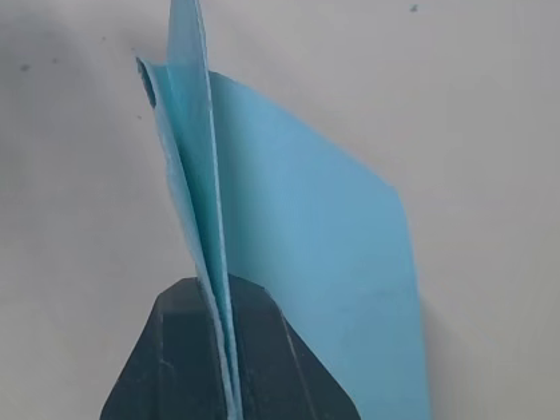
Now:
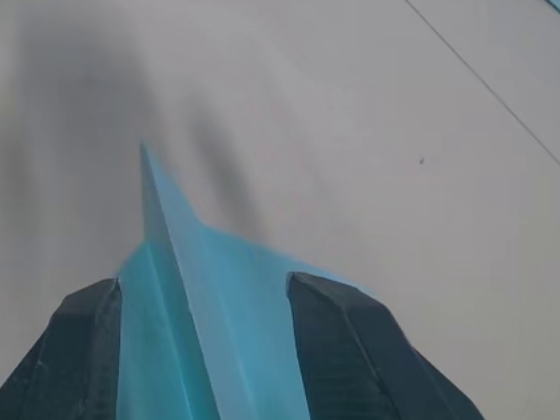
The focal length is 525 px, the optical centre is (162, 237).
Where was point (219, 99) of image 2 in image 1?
[162, 45]
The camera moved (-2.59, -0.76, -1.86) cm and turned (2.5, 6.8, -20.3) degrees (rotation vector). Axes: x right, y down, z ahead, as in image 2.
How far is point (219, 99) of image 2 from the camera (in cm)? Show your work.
Same point in image 1: (162, 45)
Lens distortion: small
Corrected for the turn = (162, 45) rotated by (-2.5, -6.8, 20.3) degrees = (163, 71)
Disparity in x = 163 - 219 = -56 px
Pixels from centre = 163 - 162 = 1 px
Depth = (focal length · move right - pixels from centre · move ahead) / disparity = (525 · (-2.59) - 1 · (-1.86)) / (-56) = (-1359.75 - (-1.86)) / (-56) = -1357.89 / (-56) = 24.2 cm
